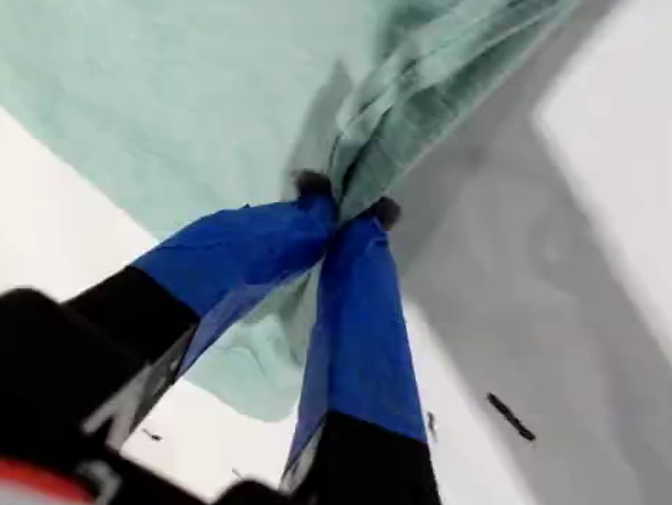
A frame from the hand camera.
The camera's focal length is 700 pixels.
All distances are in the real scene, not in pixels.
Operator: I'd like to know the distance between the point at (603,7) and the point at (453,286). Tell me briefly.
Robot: 86 millimetres
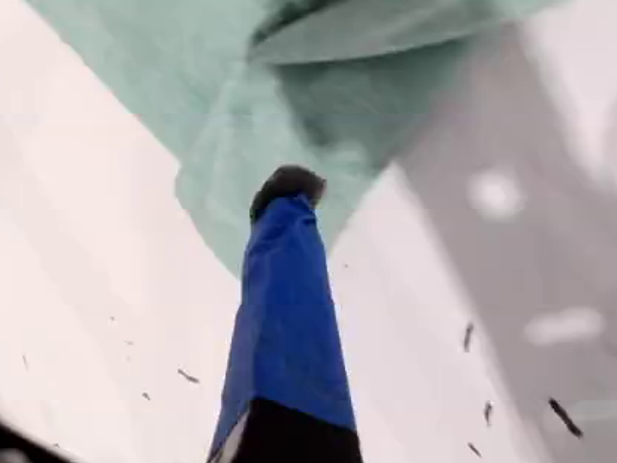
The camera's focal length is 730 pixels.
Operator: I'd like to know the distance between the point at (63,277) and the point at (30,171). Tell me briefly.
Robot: 64 millimetres
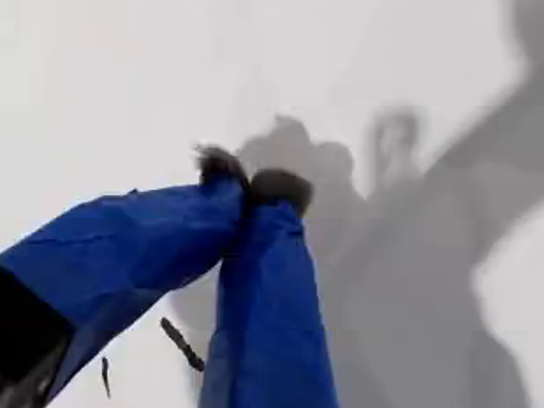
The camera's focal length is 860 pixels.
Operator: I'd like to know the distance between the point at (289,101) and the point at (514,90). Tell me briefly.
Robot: 45 millimetres
